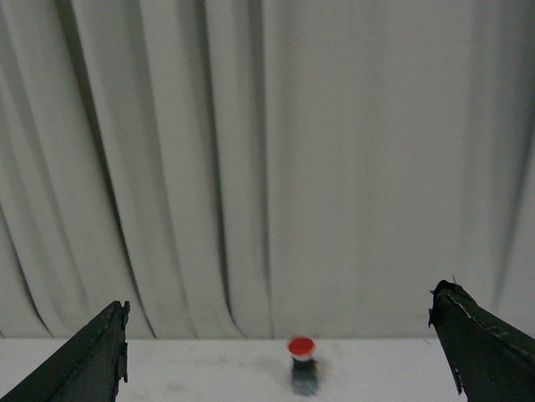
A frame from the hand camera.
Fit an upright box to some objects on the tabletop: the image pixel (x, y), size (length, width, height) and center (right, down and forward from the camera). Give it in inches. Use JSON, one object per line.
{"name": "small jar with red lid", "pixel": [304, 376], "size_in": [1.5, 1.1, 3.0], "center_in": [2.0, 9.4, 20.9]}

